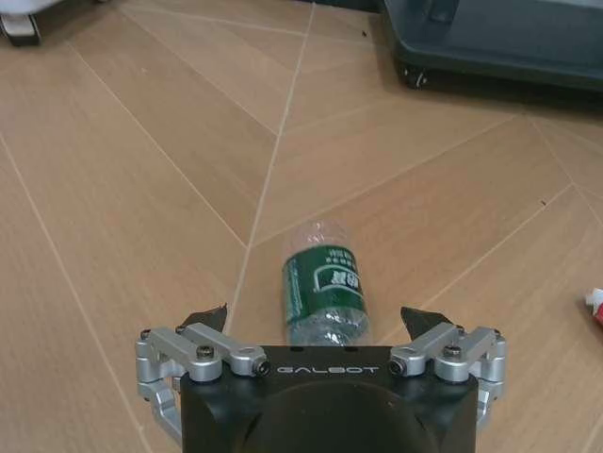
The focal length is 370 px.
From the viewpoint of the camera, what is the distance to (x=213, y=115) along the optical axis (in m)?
0.498

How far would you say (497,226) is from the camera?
0.409 m

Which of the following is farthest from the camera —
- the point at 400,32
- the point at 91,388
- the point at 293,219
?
the point at 400,32

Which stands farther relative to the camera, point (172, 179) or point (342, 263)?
point (172, 179)

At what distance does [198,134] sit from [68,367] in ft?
0.989

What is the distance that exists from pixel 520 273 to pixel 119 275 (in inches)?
14.88

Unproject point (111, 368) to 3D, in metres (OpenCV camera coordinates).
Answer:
(-0.131, 0.098, 0.260)

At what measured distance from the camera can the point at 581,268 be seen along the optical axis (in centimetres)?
37.9

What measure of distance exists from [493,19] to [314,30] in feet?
1.134

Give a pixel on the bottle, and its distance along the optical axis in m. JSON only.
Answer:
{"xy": [325, 295], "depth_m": 0.233}

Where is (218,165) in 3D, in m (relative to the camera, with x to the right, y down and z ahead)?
(-0.090, -0.074, 0.426)

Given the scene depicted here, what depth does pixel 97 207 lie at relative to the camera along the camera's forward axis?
35.9 cm

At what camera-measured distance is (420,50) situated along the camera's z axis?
53.9cm

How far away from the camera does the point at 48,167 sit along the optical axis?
1.272ft

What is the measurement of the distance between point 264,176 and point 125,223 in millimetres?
155

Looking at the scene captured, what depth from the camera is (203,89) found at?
0.545 meters

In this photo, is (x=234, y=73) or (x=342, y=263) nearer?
(x=342, y=263)

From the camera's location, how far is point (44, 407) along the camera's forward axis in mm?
238
